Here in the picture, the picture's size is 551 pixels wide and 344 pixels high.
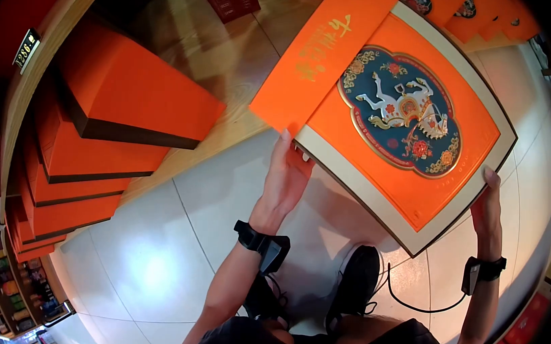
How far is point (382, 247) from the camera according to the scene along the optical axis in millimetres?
475

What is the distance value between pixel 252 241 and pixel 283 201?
84mm

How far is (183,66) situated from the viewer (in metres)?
0.420

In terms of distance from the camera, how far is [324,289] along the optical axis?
1.626ft

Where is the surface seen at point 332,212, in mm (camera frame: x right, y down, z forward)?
(142, 100, 495)

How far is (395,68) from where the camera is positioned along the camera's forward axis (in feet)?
0.669

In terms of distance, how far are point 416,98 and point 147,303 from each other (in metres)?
1.029

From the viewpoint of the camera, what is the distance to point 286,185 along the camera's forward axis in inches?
12.51

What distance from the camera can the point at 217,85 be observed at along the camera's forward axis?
41.0 cm

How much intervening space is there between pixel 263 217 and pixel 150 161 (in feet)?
0.909

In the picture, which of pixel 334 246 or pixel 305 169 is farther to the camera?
pixel 334 246

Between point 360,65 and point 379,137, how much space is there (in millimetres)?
95

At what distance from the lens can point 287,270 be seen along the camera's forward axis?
1.669 ft

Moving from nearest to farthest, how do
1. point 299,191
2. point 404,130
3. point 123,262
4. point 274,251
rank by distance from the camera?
point 404,130, point 274,251, point 299,191, point 123,262

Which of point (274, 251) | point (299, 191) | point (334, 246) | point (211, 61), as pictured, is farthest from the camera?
point (334, 246)

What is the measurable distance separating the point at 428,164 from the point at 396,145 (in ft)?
0.179

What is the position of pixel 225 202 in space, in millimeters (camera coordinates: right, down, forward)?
(-131, 82, 532)

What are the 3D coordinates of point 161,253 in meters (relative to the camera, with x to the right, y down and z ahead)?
(-0.375, 0.271, 0.572)

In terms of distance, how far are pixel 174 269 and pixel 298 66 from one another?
0.674 metres

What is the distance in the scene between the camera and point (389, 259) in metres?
0.473

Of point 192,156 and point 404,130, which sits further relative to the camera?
point 192,156

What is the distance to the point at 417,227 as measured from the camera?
0.247 metres
